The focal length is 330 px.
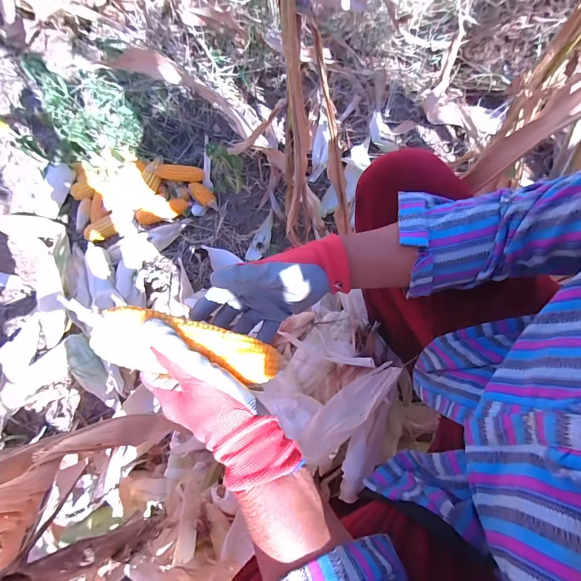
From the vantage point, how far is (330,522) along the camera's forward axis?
250mm

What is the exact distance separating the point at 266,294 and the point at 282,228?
0.565 metres

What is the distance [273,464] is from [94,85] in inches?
48.11

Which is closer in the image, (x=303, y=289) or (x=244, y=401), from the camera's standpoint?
(x=244, y=401)

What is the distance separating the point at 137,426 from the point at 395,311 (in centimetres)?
40.7

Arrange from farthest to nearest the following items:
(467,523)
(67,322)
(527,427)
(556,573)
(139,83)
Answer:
(139,83) > (67,322) > (467,523) > (527,427) > (556,573)

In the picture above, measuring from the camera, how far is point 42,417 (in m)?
0.746

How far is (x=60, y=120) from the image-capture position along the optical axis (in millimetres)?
937

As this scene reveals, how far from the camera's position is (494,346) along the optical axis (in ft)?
1.222

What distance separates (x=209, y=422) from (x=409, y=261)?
9.99 inches

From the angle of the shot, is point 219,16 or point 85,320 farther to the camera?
point 219,16

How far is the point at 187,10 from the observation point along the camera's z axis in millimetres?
942

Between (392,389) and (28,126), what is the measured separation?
1366 millimetres

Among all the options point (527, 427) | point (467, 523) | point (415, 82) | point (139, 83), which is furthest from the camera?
point (415, 82)

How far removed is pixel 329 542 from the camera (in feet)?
0.770

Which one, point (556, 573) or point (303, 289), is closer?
point (556, 573)

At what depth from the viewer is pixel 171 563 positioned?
0.479m

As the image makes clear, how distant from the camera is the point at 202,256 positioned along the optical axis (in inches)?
34.80

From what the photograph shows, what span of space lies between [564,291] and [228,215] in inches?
32.21

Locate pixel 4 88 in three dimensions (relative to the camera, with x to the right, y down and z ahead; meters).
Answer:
(-1.007, -0.711, 1.178)

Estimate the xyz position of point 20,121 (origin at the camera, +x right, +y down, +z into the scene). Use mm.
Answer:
(-887, -555, 1100)

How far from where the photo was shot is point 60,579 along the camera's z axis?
0.937 ft

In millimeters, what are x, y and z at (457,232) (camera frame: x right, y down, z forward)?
(174, -61, 347)
